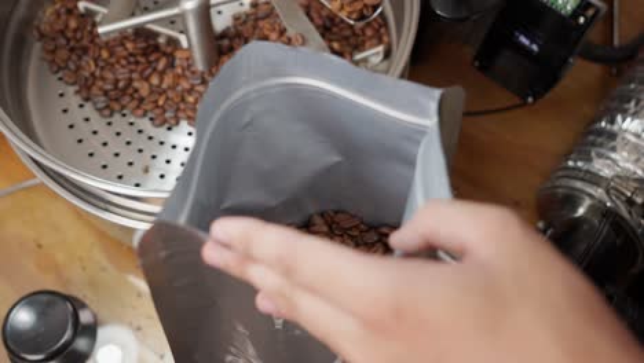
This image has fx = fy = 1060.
The camera depth at the metal rod located at (139, 21) is twenty-eight inches.
